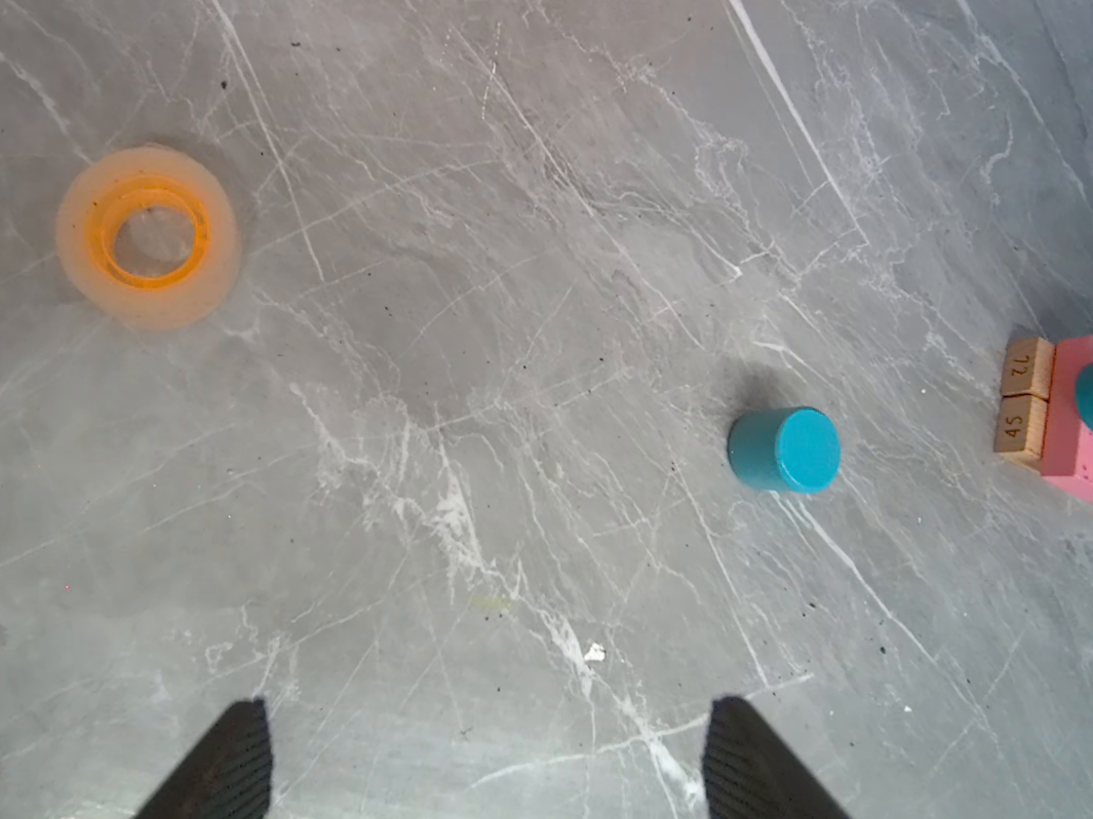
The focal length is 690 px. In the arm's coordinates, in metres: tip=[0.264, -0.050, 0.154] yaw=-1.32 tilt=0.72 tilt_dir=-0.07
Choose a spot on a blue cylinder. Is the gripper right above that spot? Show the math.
Blue cylinder: pixel (785, 450)
Going straight down, the gripper lands at: (366, 602)
Offset right in the picture ≈ 0.143 m
Offset up in the picture ≈ 0.046 m
Picture right, in the arm's axes = (cos(yaw), sin(yaw)) = (cos(-1.32), sin(-1.32)) = (0.248, -0.969)
Picture up, in the arm's axes = (-sin(yaw), cos(yaw)) = (0.969, 0.248)
Move = offset right · picture right + offset up · picture up = 0.143 · (0.248, -0.969) + 0.046 · (0.969, 0.248) = (0.080, -0.127) m
New position = tip + move = (0.264, -0.050) + (0.080, -0.127) = (0.344, -0.177) m
Distance to move = √(0.080² + (-0.127)²) = 0.150 m
Lined up (within 0.02 m)? 0.150 ≥ 0.02, so no
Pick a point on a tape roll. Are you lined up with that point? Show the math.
Tape roll: pixel (149, 176)
Going straight down, the gripper lands at: (366, 602)
Offset right in the picture ≈ -0.074 m
Offset up in the picture ≈ 0.123 m
Picture right, in the arm's axes = (cos(yaw), sin(yaw)) = (cos(-1.32), sin(-1.32)) = (0.248, -0.969)
Picture up, in the arm's axes = (-sin(yaw), cos(yaw)) = (0.969, 0.248)
Move = offset right · picture right + offset up · picture up = -0.074 · (0.248, -0.969) + 0.123 · (0.969, 0.248) = (0.101, 0.102) m
New position = tip + move = (0.264, -0.050) + (0.101, 0.102) = (0.365, 0.052) m
Distance to move = √(0.101² + 0.102²) = 0.144 m
Lined up (within 0.02 m)? 0.144 ≥ 0.02, so no
